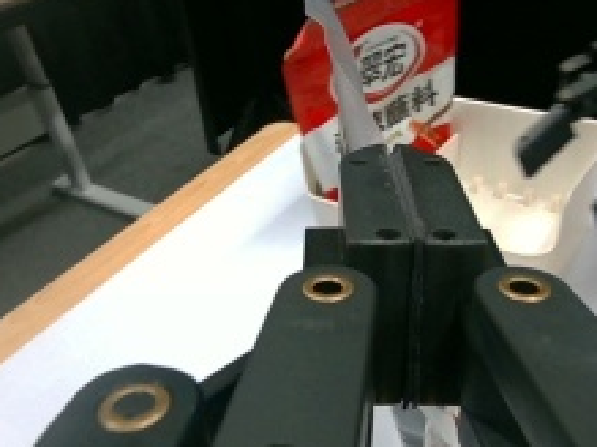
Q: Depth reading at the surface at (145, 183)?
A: 2.06 m
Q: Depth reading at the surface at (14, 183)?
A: 2.19 m
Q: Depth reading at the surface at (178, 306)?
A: 0.50 m
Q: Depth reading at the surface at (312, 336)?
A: 0.07 m
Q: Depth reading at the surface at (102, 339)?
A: 0.48 m
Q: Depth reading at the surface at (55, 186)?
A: 2.06 m
